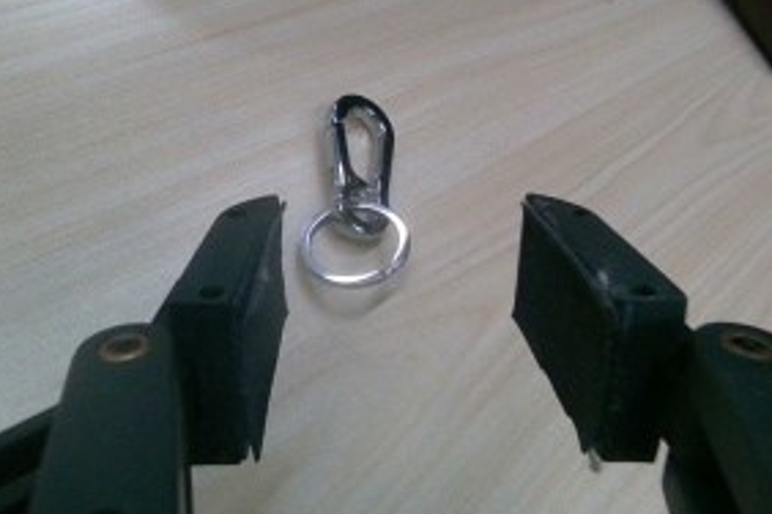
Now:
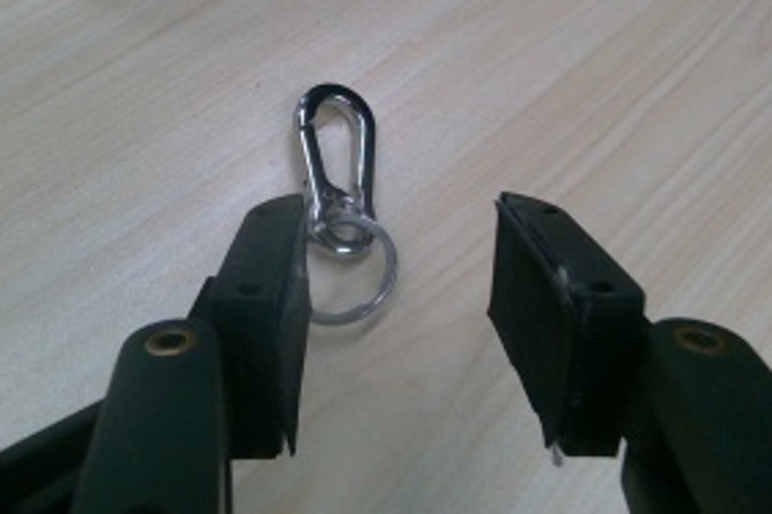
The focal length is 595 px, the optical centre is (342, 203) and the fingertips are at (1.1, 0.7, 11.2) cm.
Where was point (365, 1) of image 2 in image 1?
[390, 46]
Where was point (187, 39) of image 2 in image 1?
[237, 45]
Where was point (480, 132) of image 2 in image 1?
[481, 162]
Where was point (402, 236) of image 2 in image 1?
[412, 230]
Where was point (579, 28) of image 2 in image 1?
[564, 98]
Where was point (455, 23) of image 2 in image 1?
[463, 76]
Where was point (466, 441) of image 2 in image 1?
[461, 415]
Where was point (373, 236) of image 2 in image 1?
[388, 223]
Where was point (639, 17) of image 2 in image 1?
[612, 99]
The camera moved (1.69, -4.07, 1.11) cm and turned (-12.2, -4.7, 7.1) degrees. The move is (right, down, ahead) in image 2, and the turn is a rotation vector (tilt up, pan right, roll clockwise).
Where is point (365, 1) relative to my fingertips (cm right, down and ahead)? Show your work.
Match in image 1: (390, 46)
Lens distortion: small
Without the rotation = (390, 46) rotated by (12.2, 4.7, -7.1) degrees = (416, -111)
Shift in y = -111 - 1 = -112 px
Pixels from centre = -111 - 203 = -314 px
Depth = (focal length · move down - pixels from centre · move ahead) / shift = (595 · (-4.07) - (-314) · 1.11) / (-112) = (-2421.65 - (-348.54)) / (-112) = -2073.11 / (-112) = 18.5 cm
Right of the camera = (x - centre x) · depth / focal length = (365 - 342) · 18.5 / 595 = 0.7 cm
Down from the camera = (y - centre y) · depth / focal length = (1 - 203) · 18.5 / 595 = -6.3 cm
Offset = (right, down, depth) - fingertips = (0.7, -6.3, 18.5) - (1.1, 0.7, 11.2) = (-0.4, -7.0, 7.3) cm
Between the fingers? no
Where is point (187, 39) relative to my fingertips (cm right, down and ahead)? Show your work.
Match in image 1: (237, 45)
Lens distortion: small
Without the rotation = (237, 45) rotated by (12.2, 4.7, -7.1) degrees = (252, -85)
Shift in y = -85 - 39 = -124 px
Pixels from centre = -85 - 203 = -288 px
Depth = (focal length · move down - pixels from centre · move ahead) / shift = (595 · (-4.07) - (-288) · 1.11) / (-124) = (-2421.65 - (-319.68)) / (-124) = -2101.97 / (-124) = 17.0 cm
Right of the camera = (x - centre x) · depth / focal length = (187 - 342) · 17.0 / 595 = -4.4 cm
Down from the camera = (y - centre y) · depth / focal length = (39 - 203) · 17.0 / 595 = -4.7 cm
Offset = (right, down, depth) - fingertips = (-4.4, -4.7, 17.0) - (1.1, 0.7, 11.2) = (-5.5, -5.4, 5.8) cm
Between the fingers? no
